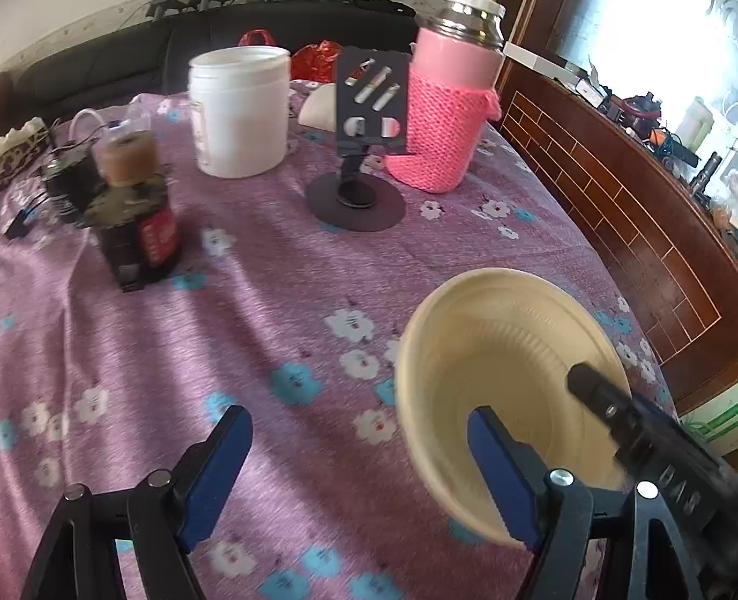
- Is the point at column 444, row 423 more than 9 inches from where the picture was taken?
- no
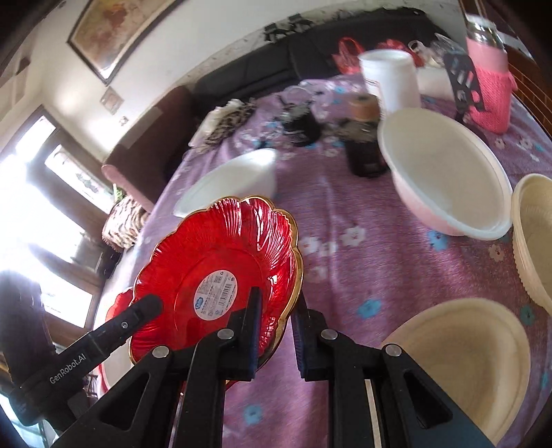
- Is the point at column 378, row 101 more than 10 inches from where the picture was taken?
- no
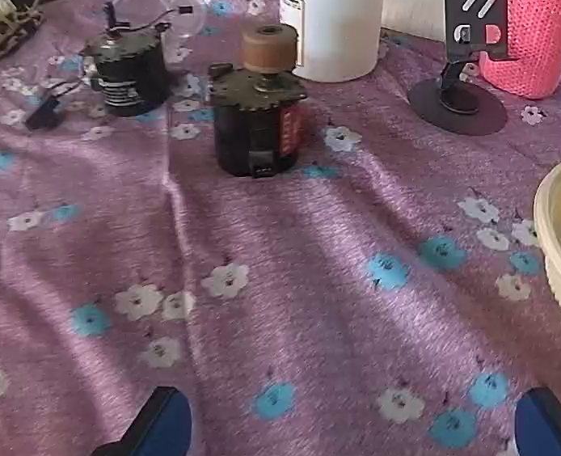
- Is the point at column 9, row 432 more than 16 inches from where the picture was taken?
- no
